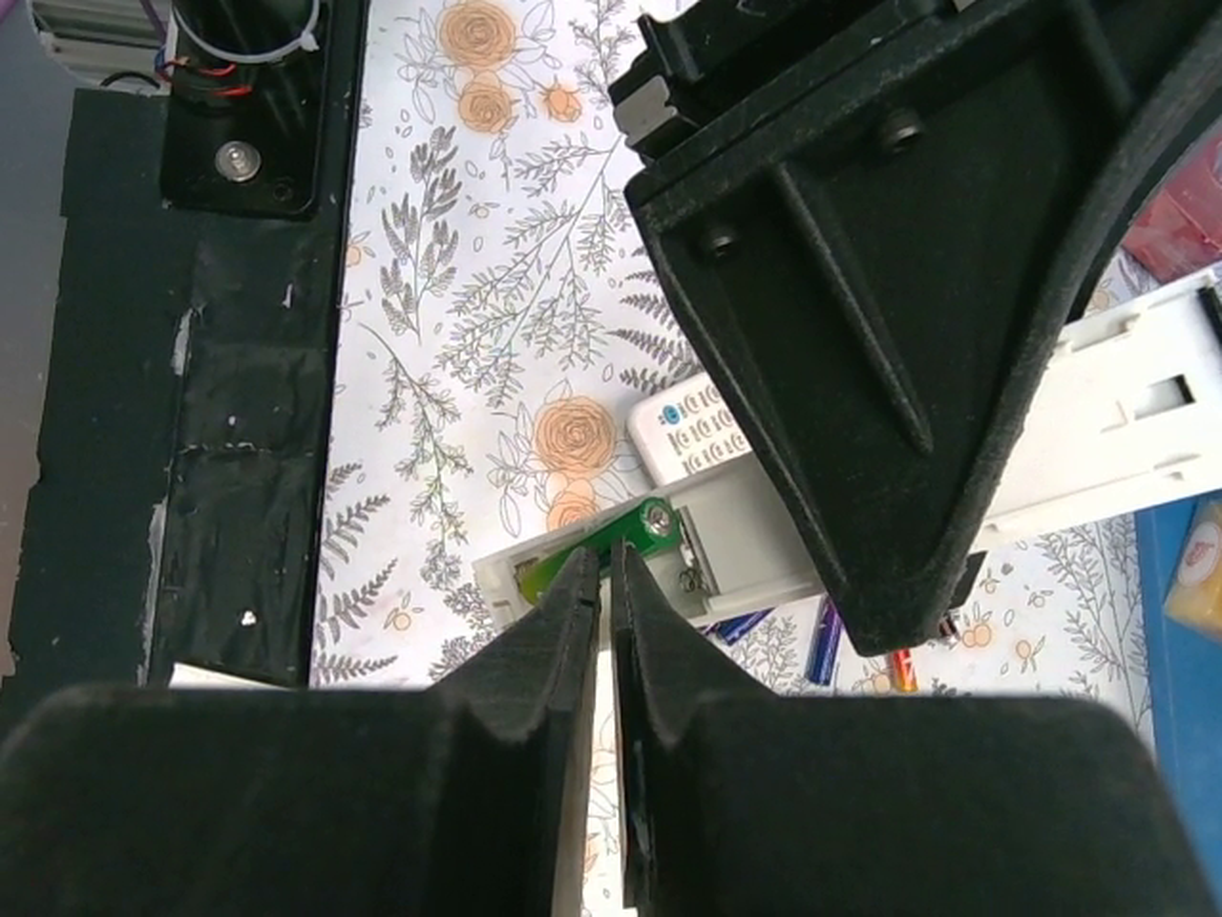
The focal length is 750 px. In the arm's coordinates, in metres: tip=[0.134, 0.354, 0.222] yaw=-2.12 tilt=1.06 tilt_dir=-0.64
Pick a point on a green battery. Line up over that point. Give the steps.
Green battery: pixel (646, 526)
Spot straight below the gripper: (604, 563)
Gap right in the picture ≈ 0.007 m
Gap up in the picture ≈ 0.007 m
Picture right, in the arm's axes = (cos(yaw), sin(yaw)) = (cos(-2.12), sin(-2.12)) = (-0.522, -0.853)
Picture up, in the arm's axes = (-sin(yaw), cos(yaw)) = (0.853, -0.522)
Move = gap right × picture right + gap up × picture up = 0.007 × (-0.522, -0.853) + 0.007 × (0.853, -0.522) = (0.002, -0.010) m
New position = tip + move = (0.134, 0.354) + (0.002, -0.010) = (0.136, 0.344) m
Distance to move = √(0.002² + (-0.010)²) = 0.010 m
Already lined up (within 0.02 m)? 0.010 < 0.02, so yes
